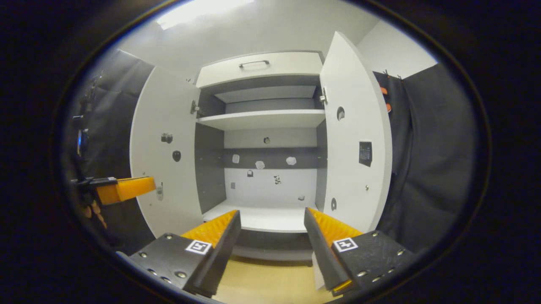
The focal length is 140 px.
Comparing pixel x=363, y=75 with pixel x=216, y=215, the object at greater depth is pixel x=216, y=215.
Comparing pixel x=242, y=142 with pixel x=292, y=61, the object at greater depth is pixel x=242, y=142.
Comparing pixel x=235, y=107 with pixel x=315, y=112, the object at greater depth is pixel x=235, y=107.
The distance from the camera to pixel x=286, y=241 is 581 millimetres.
From pixel x=235, y=107 to pixel x=292, y=61 it is 421 millimetres.
Pixel x=315, y=112 and pixel x=286, y=241 are 703 millimetres apart.
